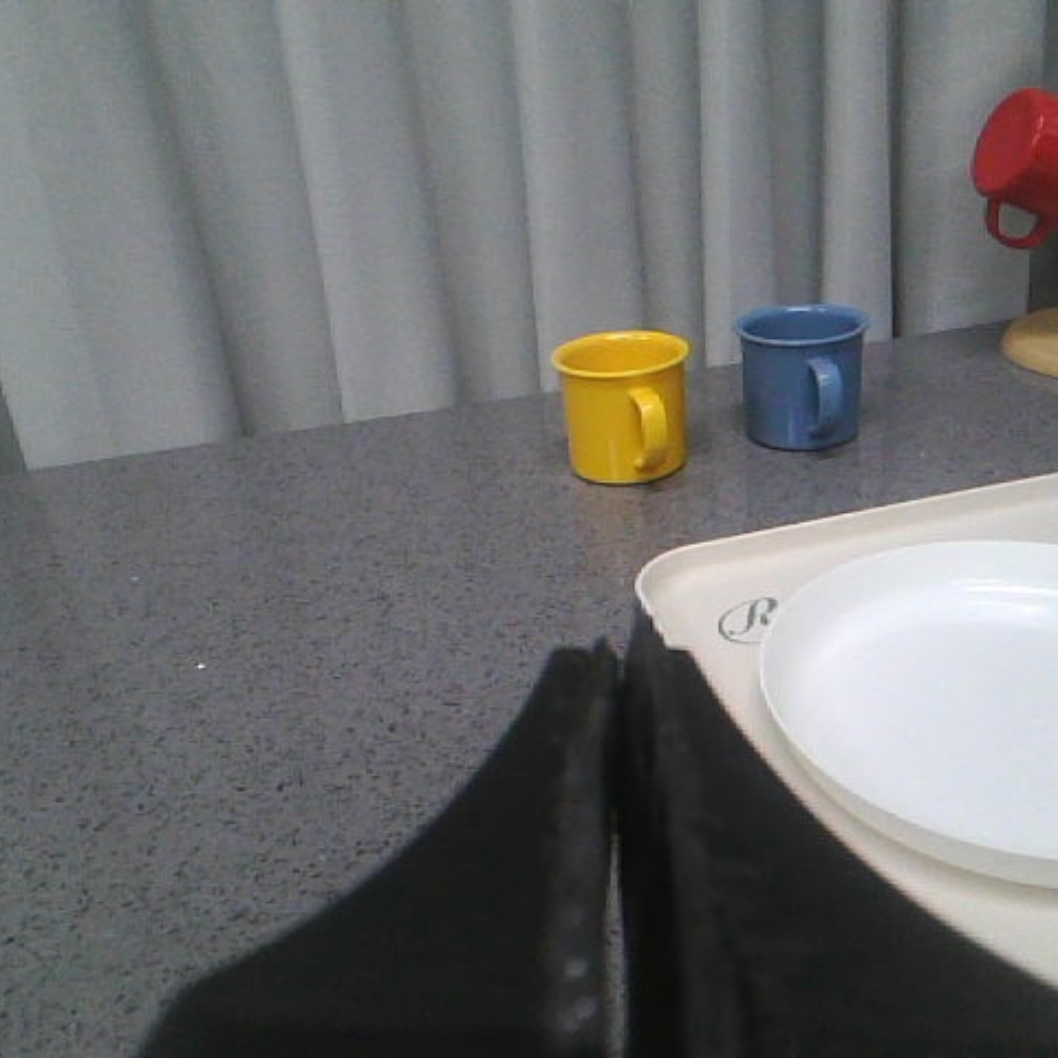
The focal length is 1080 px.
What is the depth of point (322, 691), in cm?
44.0
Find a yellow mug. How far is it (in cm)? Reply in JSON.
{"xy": [620, 375], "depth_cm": 57.6}
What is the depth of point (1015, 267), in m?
0.83
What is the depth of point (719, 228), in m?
0.76
